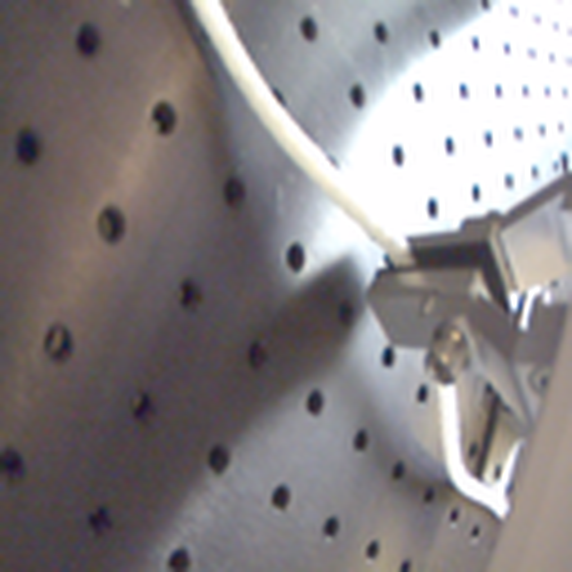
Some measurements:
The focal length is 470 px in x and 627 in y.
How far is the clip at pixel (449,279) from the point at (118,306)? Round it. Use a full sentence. A straight line from the clip at pixel (449,279) to the point at (118,306) would be 8 centimeters long.
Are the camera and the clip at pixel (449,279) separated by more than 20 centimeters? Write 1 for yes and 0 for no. 0
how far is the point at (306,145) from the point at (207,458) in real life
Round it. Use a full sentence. A straight line from the point at (207,458) to the point at (306,145) would be 7 centimeters long.
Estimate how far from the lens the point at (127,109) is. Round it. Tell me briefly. The depth of the point at (127,109) is 11 centimeters.
